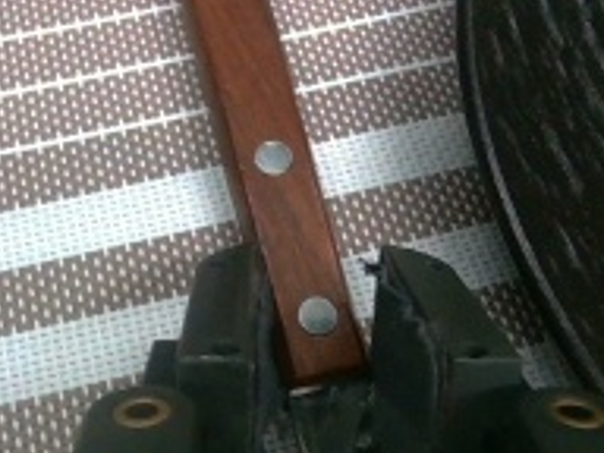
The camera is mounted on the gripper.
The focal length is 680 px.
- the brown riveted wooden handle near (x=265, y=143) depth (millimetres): 106
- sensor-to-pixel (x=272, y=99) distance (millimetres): 112
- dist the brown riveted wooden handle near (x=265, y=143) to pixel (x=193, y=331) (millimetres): 39
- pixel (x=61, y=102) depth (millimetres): 126
